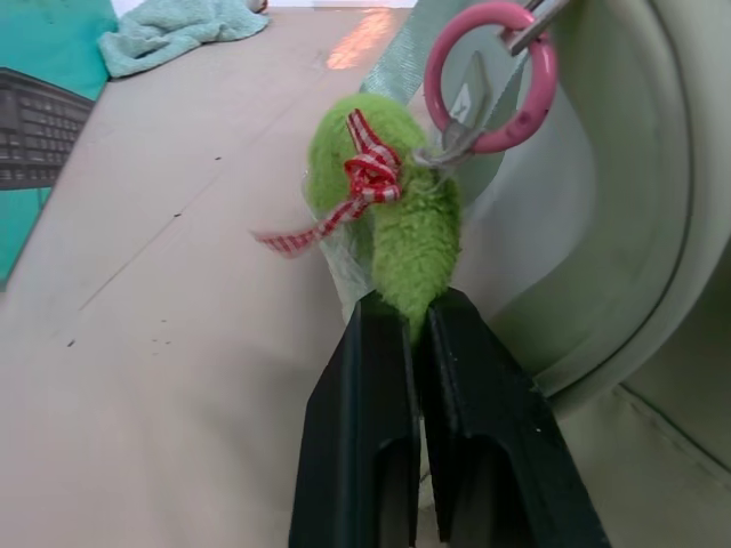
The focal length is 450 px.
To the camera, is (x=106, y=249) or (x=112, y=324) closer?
(x=112, y=324)

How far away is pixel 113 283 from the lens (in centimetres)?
24.3

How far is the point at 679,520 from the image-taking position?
13.9cm

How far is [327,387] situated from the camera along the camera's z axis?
6.6cm

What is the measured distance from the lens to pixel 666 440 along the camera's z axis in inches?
6.17

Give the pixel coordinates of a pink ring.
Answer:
(491, 73)

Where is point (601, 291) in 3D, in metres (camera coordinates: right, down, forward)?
(0.036, 0.003, 0.069)

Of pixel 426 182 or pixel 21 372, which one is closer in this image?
pixel 426 182

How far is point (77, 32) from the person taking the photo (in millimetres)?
426

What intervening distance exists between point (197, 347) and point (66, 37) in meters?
0.369

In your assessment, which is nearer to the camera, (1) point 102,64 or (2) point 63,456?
(2) point 63,456

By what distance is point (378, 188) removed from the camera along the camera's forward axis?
0.262 ft

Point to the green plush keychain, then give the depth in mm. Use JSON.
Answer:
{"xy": [399, 217], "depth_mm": 79}

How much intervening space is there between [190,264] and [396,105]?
0.626 feet

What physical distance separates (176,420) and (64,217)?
0.633 ft

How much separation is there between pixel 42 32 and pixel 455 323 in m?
0.451

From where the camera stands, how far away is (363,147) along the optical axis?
8.6 centimetres

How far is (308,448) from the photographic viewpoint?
0.201ft

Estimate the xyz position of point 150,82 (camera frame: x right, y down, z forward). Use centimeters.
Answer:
(-22.2, -19.5, 46.0)
